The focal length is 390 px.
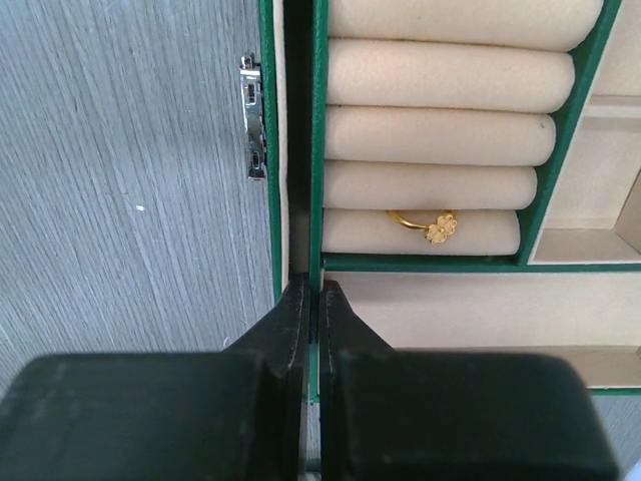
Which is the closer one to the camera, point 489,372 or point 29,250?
point 489,372

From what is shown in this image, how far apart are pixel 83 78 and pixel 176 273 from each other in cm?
9.8

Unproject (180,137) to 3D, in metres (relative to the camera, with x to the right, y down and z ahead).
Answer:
(-0.061, -0.044, 0.168)

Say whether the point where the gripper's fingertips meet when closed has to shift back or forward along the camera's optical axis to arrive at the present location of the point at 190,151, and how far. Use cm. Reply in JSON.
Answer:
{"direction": "forward", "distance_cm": 2.3}

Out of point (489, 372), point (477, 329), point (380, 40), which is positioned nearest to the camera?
point (489, 372)

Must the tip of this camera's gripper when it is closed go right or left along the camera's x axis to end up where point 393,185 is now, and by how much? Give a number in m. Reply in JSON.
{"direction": "right", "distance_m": 0.027}

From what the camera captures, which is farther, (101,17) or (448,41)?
(101,17)

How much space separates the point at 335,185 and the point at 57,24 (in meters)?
0.118

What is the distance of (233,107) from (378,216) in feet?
0.255

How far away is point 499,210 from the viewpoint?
15.0cm

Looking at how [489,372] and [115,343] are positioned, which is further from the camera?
[115,343]

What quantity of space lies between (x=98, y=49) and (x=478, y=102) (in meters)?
0.139

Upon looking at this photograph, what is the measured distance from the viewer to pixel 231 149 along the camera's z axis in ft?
0.571

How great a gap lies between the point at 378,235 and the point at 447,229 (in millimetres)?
25

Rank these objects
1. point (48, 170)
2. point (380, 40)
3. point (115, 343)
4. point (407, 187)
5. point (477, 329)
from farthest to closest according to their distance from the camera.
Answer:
point (115, 343) → point (477, 329) → point (48, 170) → point (407, 187) → point (380, 40)

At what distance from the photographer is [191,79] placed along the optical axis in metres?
0.157

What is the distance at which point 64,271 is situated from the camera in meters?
0.196

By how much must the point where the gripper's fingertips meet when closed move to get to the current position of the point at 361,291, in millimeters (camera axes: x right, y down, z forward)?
(20, 4, 23)

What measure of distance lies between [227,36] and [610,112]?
0.484ft

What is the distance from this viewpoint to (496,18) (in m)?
0.107

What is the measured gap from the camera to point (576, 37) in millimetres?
114

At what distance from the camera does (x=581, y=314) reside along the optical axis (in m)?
0.189

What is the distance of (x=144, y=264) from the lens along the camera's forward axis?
0.200 metres

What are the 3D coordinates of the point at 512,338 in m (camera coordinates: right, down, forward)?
(0.096, 0.050, 0.197)

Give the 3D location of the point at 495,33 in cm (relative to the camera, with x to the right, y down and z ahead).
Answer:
(5.0, -5.9, 11.1)

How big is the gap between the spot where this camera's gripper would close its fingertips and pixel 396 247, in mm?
34

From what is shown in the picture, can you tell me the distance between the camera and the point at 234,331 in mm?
233
